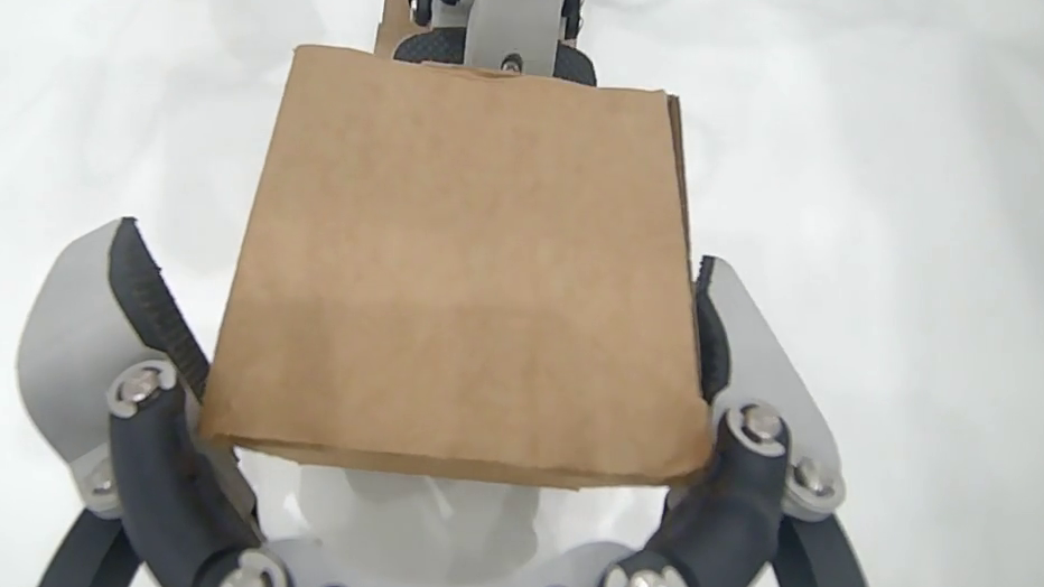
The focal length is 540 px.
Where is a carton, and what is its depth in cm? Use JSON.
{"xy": [463, 276], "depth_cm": 9.6}
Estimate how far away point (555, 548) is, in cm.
15.1
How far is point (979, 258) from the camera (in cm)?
19.9
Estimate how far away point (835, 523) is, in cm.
7.6
